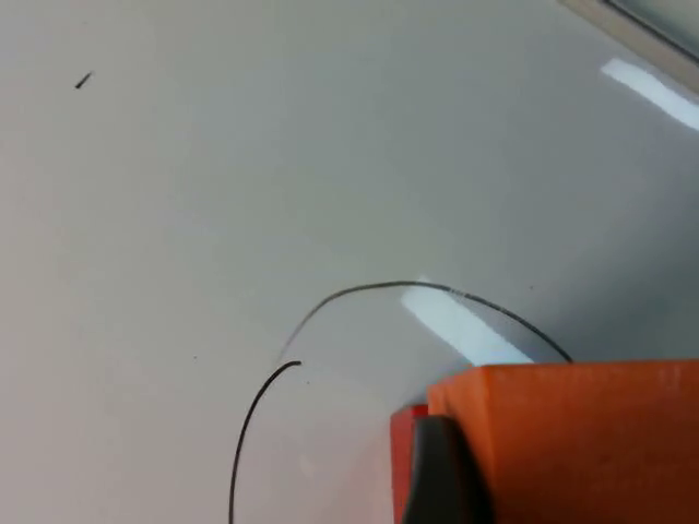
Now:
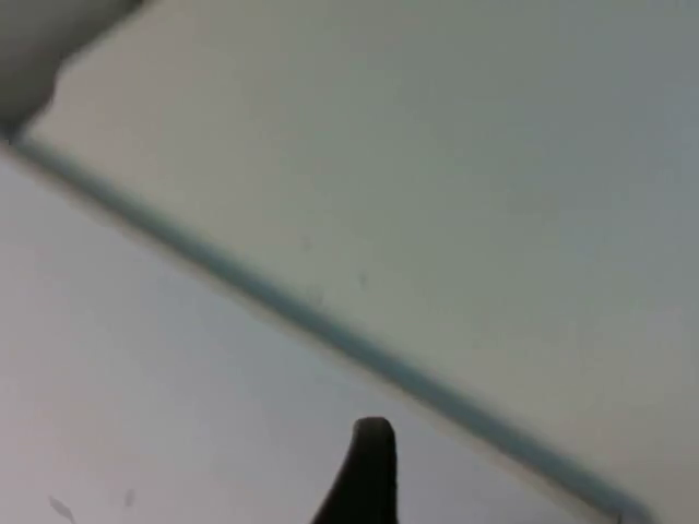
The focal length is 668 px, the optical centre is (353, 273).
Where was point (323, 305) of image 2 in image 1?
out of view
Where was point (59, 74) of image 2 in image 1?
out of view
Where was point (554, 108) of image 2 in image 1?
out of view
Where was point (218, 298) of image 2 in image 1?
out of view
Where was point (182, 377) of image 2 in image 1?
out of view
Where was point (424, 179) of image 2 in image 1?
out of view
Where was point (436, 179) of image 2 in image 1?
out of view
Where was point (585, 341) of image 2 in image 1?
out of view
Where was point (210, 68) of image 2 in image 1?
out of view
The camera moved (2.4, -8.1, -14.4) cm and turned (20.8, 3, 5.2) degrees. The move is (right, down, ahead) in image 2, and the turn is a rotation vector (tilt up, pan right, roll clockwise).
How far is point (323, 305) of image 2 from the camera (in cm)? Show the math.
Match in image 1: out of view, so can't triangulate
Estimated depth ≈ 47.9 cm
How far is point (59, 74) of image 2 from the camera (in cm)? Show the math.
Match in image 1: out of view, so can't triangulate
Estimated depth ≈ 59.0 cm
